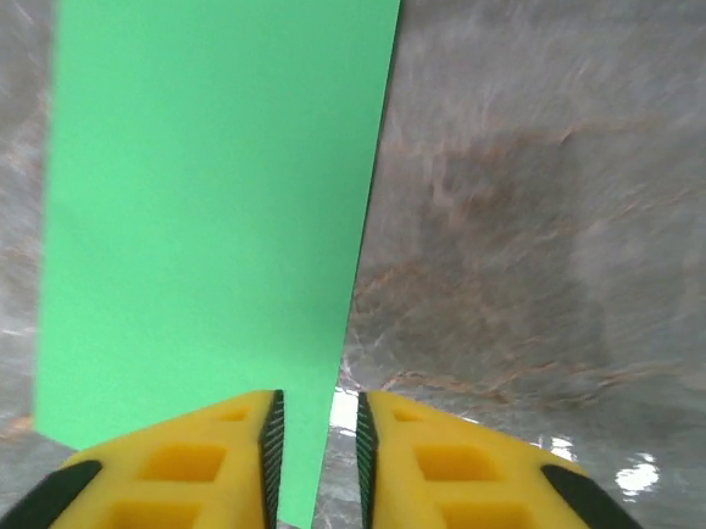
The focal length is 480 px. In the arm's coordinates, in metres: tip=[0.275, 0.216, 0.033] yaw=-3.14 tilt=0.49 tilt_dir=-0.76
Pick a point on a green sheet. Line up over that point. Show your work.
Green sheet: pixel (222, 68)
Spot straight below the gripper: (361, 360)
Gap right in the picture ≈ -0.038 m
Gap up in the picture ≈ 0.073 m
Picture right, in the arm's axes = (cos(yaw), sin(yaw)) = (cos(-3.14), sin(-3.14)) = (-1.000, -0.002)
Picture up, in the arm's axes = (-sin(yaw), cos(yaw)) = (0.002, -1.000)
Move = gap right * picture right + gap up * picture up = -0.038 * (-1.000, -0.002) + 0.073 * (0.002, -1.000) = (0.038, -0.073) m
New position = tip + move = (0.275, 0.216) + (0.038, -0.073) = (0.313, 0.143) m
Distance to move = sqrt(0.038^2 + (-0.073)^2) = 0.082 m
Lined up before moving (within 0.02 m)? 0.082 >= 0.02, so no
